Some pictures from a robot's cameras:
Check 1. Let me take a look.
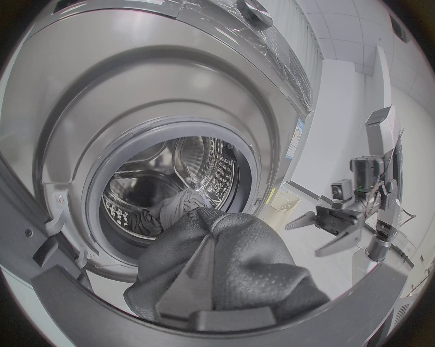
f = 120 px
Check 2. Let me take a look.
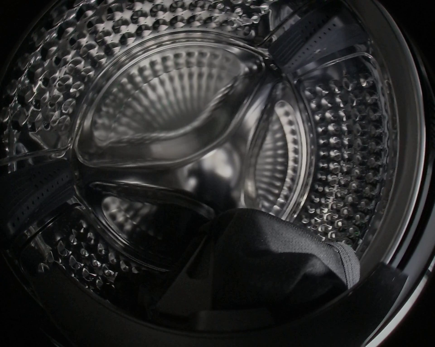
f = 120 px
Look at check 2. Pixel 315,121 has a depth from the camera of 20.4 cm.
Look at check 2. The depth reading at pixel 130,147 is 13.9 cm.
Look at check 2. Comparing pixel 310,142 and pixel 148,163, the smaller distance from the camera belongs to pixel 148,163.
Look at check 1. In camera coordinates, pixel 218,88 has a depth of 11.9 cm.
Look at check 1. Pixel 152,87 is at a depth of 8.5 cm.
